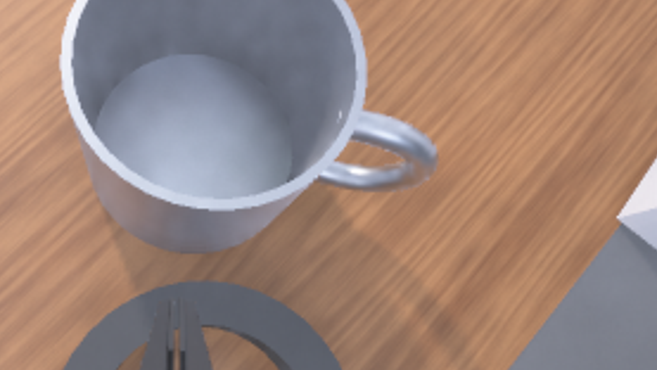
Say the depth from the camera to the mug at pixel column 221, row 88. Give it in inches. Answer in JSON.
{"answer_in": 9.9}
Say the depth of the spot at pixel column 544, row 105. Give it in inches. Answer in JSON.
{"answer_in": 11.7}
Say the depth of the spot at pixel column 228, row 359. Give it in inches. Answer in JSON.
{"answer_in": 9.0}
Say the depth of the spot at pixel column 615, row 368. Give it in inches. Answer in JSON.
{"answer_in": 10.8}
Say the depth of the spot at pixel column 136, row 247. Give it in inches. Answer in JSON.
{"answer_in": 9.0}
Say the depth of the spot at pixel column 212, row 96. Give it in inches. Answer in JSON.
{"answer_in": 9.8}
